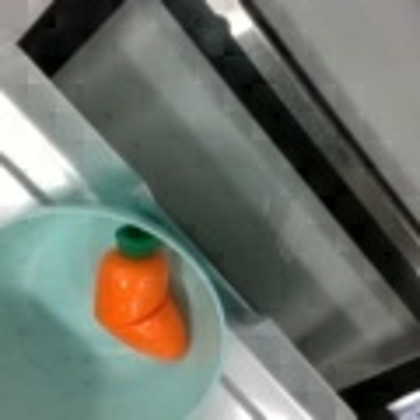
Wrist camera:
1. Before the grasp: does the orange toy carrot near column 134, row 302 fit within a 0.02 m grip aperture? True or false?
false
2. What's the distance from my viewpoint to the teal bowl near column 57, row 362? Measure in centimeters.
29.6 cm
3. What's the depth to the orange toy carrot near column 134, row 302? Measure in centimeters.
25.1 cm
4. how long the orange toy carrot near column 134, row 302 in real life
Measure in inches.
2.5 in
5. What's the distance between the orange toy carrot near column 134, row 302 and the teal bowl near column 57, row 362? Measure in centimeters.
7.8 cm
